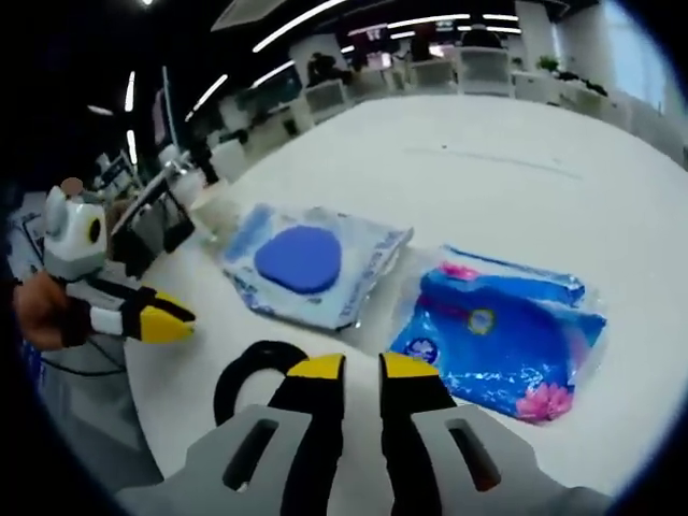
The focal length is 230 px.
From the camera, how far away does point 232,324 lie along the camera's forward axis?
19.6 cm

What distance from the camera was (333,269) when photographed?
19.5 centimetres

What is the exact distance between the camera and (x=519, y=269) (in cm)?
14.6

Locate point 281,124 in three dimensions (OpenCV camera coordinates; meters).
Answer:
(-1.358, -2.419, 3.638)

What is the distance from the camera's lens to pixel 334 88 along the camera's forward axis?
186.0cm

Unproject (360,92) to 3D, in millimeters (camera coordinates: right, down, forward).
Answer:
(90, -2002, 2344)

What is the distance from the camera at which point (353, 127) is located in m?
0.56

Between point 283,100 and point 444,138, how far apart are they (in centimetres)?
421.8

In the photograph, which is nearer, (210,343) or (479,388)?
(479,388)

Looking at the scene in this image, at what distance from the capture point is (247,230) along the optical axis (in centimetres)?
26.6

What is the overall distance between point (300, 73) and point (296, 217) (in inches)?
162.00

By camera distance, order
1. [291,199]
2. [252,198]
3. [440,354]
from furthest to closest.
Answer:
[252,198], [291,199], [440,354]

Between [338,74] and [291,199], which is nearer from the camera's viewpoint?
[291,199]

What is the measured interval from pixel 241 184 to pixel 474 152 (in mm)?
519

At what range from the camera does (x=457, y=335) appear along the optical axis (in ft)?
0.41

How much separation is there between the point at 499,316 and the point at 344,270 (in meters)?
0.13

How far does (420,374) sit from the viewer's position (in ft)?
0.28

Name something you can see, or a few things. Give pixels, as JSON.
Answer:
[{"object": "cable", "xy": [253, 376]}]
